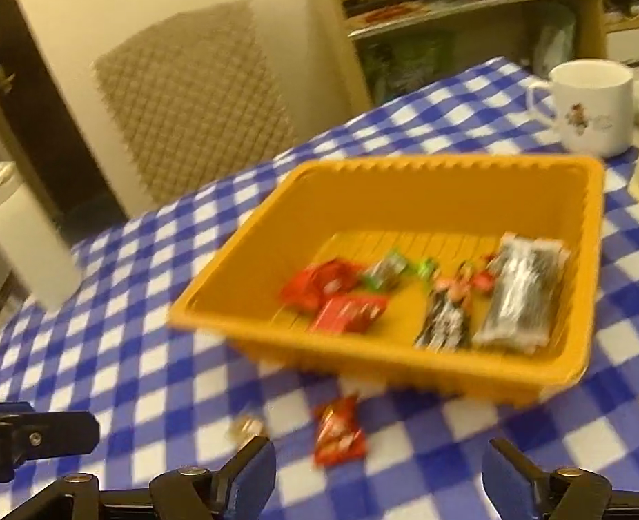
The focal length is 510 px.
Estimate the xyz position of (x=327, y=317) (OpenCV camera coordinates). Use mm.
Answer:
(5, 39, 348)

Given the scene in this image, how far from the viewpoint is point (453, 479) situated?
25.9cm

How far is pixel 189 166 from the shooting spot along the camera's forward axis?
1.303m

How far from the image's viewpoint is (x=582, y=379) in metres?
0.277

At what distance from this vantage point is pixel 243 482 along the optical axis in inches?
3.83

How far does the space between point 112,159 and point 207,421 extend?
126.3 cm

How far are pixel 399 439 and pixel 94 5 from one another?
1.377 m

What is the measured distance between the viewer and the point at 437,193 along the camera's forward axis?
16.51 inches

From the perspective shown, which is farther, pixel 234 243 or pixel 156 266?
pixel 156 266

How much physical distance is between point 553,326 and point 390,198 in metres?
0.193

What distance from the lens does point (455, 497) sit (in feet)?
0.822

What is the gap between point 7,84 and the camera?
263.1cm

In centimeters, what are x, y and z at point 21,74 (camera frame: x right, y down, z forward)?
(-182.9, -116.9, 262.3)

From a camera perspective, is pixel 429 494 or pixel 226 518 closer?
pixel 226 518

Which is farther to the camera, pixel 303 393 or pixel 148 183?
pixel 148 183

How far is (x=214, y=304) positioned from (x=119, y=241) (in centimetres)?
33.7

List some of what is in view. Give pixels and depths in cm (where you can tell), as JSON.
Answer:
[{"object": "orange tray", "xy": [381, 375]}, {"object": "dark bar", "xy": [522, 289], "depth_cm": 31.7}, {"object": "red candy", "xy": [339, 434], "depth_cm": 29.3}]

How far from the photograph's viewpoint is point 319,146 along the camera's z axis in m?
0.670
